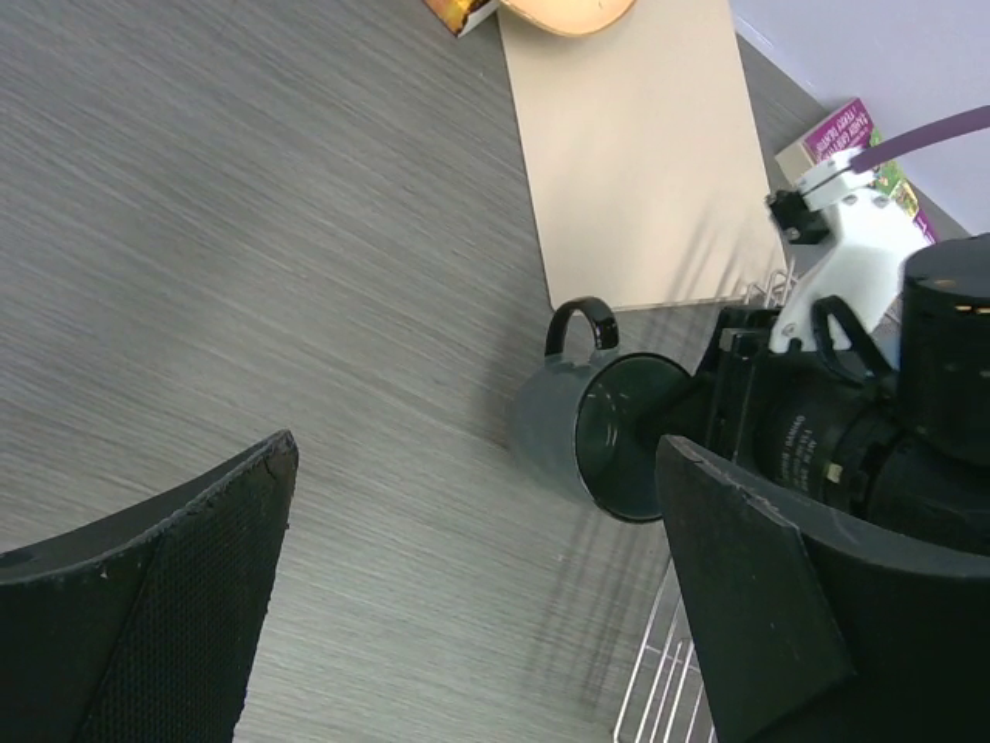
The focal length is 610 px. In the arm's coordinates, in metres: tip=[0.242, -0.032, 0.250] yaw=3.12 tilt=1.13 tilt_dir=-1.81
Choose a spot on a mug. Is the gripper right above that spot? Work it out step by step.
Mug: at (582, 434)
Spot straight below the gripper: (323, 480)
Gap right in the image: about 0.113 m
Gap up in the image: about 0.020 m
Image right, in the arm's axes = (cos(yaw), sin(yaw)) = (cos(3.12), sin(3.12)) = (-1.000, 0.022)
Image up, in the arm's axes = (-sin(yaw), cos(yaw)) = (-0.022, -1.000)
Move = gap right * image right + gap up * image up = 0.113 * (-1.000, 0.022) + 0.020 * (-0.022, -1.000) = (-0.113, -0.018) m
Target = tip + move = (0.242, -0.032) + (-0.113, -0.018) = (0.129, -0.050) m
Distance to move = sqrt((-0.113)^2 + (-0.018)^2) = 0.114 m
Lined up (within 0.02 m)? 0.114 >= 0.02, so no
